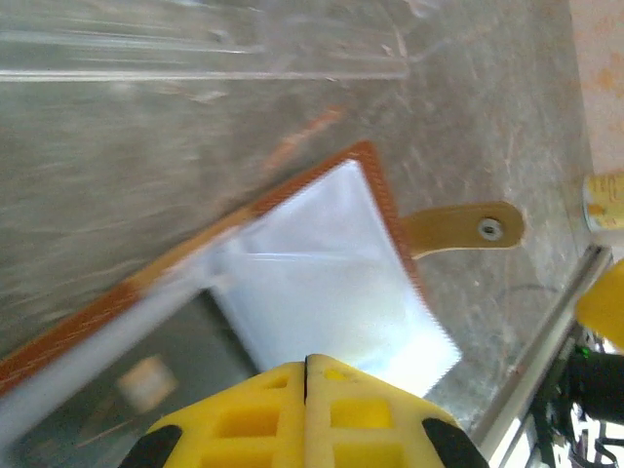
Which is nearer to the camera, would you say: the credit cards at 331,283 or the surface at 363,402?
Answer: the surface at 363,402
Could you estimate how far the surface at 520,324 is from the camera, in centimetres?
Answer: approx. 29.6 centimetres
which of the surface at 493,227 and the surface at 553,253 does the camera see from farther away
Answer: the surface at 553,253
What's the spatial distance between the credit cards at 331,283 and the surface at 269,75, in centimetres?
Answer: approx. 7.9 centimetres
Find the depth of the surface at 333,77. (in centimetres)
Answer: approx. 16.4 centimetres
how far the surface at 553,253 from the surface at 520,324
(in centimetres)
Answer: approx. 11.7 centimetres
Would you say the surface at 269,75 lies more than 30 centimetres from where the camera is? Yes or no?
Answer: no
